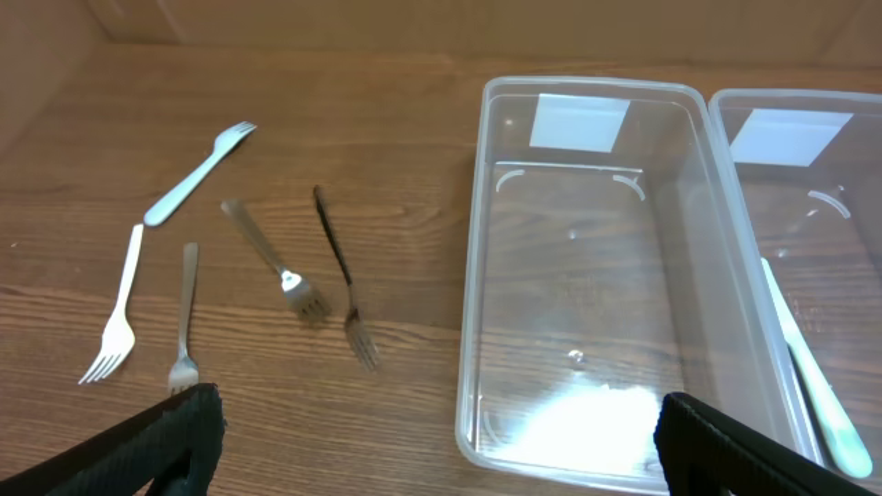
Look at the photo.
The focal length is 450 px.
1. lateral offset of the pale plastic fork @ (117, 338) from the gripper fingers? [centimetres] Leave out the unit. Count right as positive.
-27.6
2. What's the planar correction from the current tool axis to the white plastic utensil @ (849, 453)? [centimetres] Leave out the unit. Use signs: + is right and up.
28.7, -19.5
3. How much does the wrist need to advance for the fingertips to be even with the white plastic utensil @ (849, 453)? [centimetres] Leave out the unit.
14.8
4. Is the thin metal fork @ (360, 338) leftward or rightward of the gripper?
left
5. How far from the camera would you say the pale plastic fork @ (117, 338) is? [centimetres] Leave out the unit.
37.7
6. Along the tool's pointing axis, how far past the tip is the thin metal fork @ (360, 338)? [centimetres] Leave out the unit.
23.2
